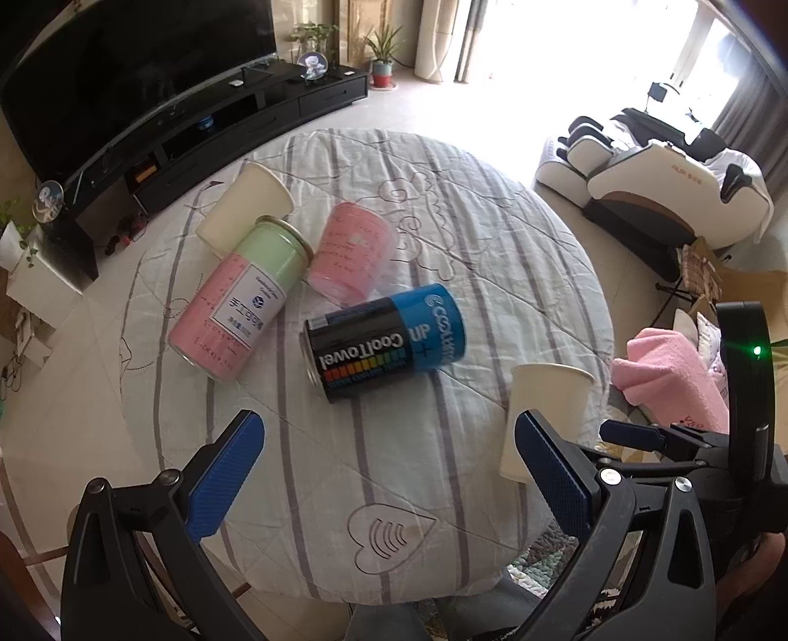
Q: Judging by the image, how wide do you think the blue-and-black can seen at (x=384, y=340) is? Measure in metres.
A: 0.057
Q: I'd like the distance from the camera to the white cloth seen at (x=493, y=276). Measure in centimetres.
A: 29.6
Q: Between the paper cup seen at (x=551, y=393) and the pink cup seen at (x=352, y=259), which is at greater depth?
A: pink cup
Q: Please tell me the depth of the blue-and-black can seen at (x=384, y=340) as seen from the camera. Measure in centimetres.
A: 20.0
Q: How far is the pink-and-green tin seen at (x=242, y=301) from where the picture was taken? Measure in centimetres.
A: 20.5
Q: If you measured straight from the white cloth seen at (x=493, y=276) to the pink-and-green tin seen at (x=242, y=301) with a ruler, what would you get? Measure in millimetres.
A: 236
